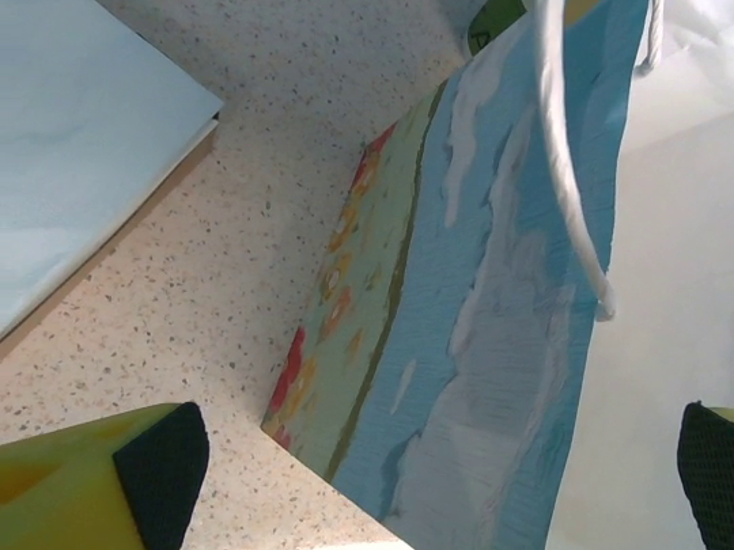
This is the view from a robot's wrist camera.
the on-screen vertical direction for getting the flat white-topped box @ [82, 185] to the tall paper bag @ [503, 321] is down
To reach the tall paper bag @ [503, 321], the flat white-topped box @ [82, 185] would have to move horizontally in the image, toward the right.
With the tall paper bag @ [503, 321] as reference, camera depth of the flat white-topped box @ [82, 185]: farther.
